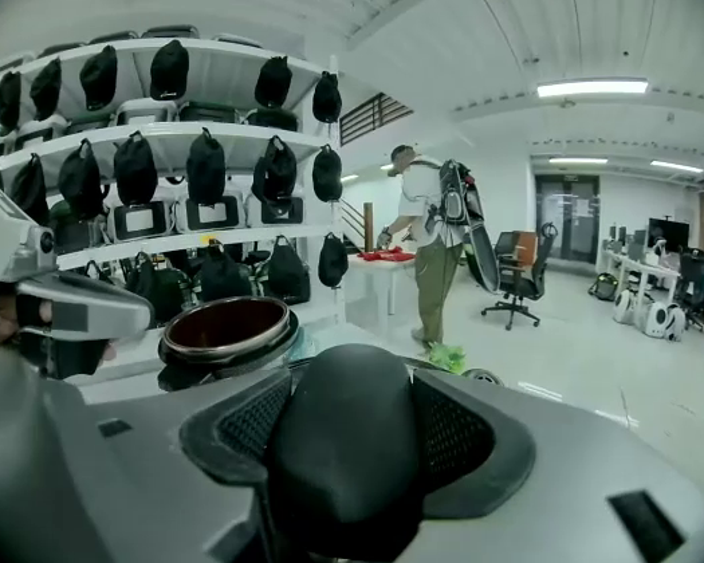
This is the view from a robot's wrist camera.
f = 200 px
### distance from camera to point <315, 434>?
0.081 meters

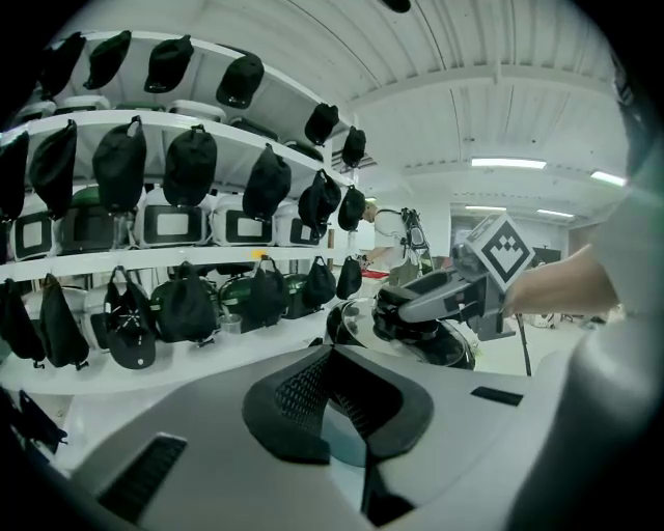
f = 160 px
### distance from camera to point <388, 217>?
1.368 meters

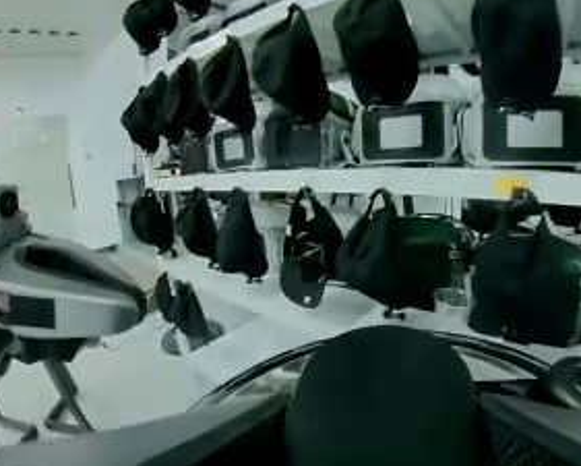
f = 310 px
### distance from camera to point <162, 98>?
1.083 meters

